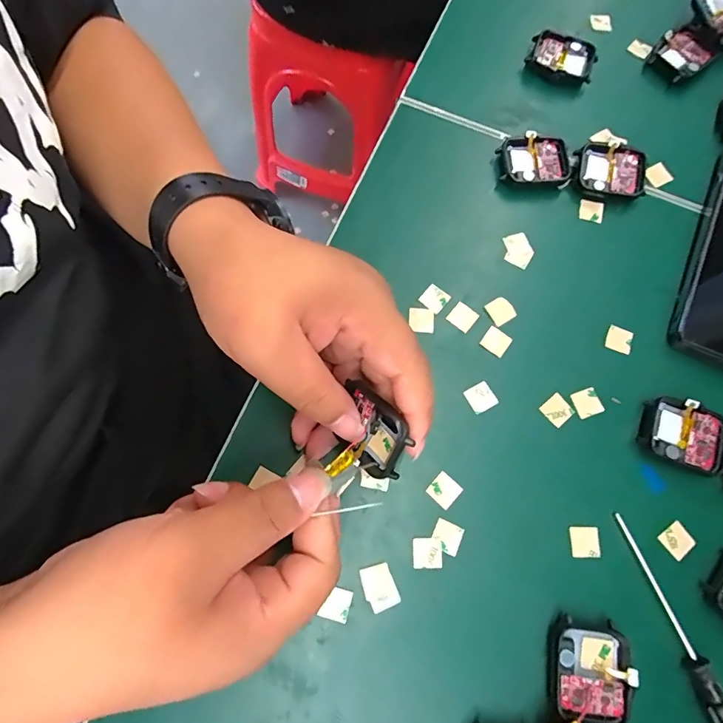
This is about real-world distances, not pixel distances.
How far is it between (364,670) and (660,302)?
0.277m

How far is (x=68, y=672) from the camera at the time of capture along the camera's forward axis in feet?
0.464

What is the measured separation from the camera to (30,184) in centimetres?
21.3

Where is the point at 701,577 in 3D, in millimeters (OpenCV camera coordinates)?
(182, 116, 235)

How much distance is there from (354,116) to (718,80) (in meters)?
0.602

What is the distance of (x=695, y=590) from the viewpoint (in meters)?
0.233

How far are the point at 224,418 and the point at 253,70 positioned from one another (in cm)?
75.0

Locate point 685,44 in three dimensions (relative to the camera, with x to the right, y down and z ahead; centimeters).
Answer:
(23.9, -23.4, 32.4)

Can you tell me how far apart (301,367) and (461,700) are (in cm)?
18.5

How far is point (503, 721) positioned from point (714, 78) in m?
0.444

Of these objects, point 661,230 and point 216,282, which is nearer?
point 216,282

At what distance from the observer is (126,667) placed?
146 millimetres

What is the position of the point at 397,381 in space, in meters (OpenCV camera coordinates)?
(0.016, 0.009, 0.198)

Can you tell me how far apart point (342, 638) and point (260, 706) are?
0.051 metres

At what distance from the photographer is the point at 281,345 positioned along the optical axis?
0.632 ft

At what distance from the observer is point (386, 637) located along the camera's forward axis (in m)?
0.226

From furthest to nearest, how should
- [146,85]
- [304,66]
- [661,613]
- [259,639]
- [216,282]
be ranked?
[304,66] → [146,85] → [661,613] → [216,282] → [259,639]

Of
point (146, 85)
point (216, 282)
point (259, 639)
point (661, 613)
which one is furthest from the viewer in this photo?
point (146, 85)

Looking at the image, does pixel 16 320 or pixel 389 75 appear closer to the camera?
pixel 16 320

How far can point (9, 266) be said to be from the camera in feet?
0.686

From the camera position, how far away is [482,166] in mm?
304

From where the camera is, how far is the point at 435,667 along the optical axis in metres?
0.224
